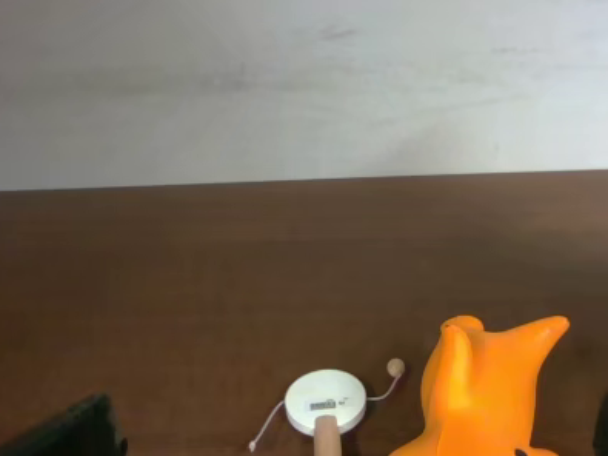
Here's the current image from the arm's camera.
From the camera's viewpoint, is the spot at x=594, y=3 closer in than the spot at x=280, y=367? no
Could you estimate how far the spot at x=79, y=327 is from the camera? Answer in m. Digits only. 0.417
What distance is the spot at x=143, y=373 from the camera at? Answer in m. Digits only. 0.360
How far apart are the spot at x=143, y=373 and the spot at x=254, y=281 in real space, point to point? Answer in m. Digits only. 0.125
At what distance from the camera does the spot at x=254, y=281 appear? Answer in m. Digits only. 0.449
